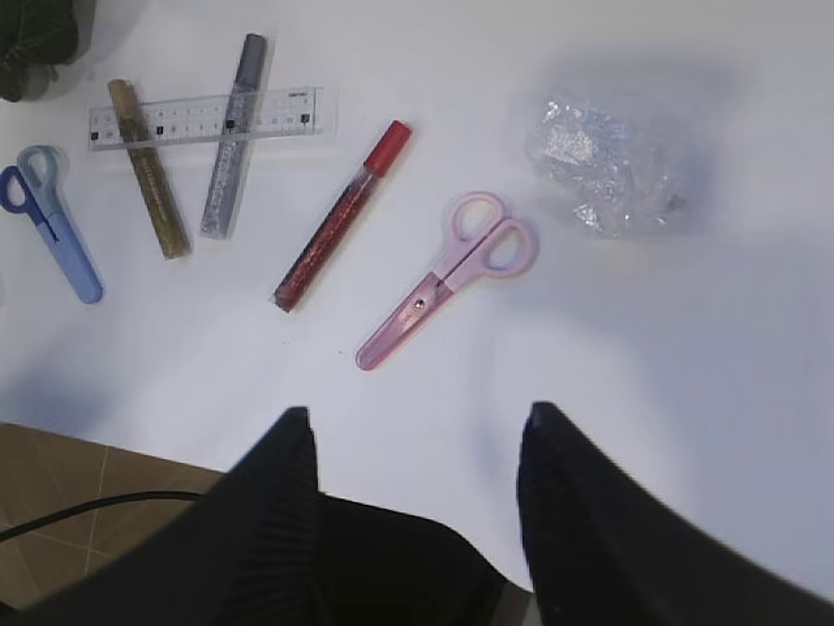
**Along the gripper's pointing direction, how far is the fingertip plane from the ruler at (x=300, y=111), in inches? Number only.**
11.7

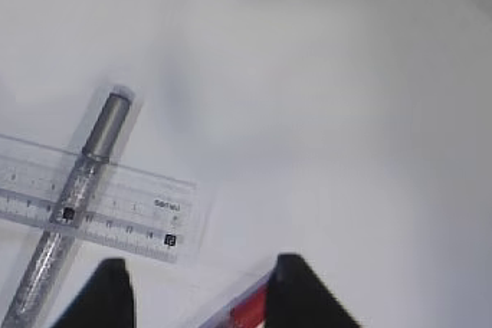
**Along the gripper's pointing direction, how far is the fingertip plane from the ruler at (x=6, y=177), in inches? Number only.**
8.2

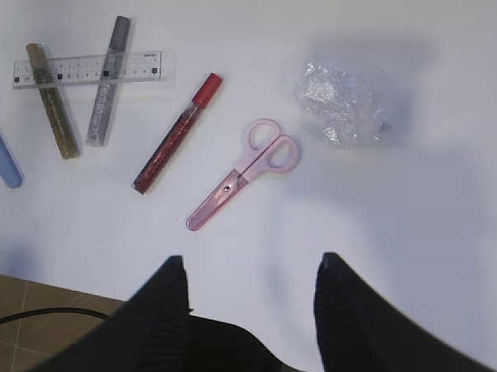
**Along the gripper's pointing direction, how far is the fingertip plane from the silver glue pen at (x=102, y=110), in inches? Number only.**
11.4

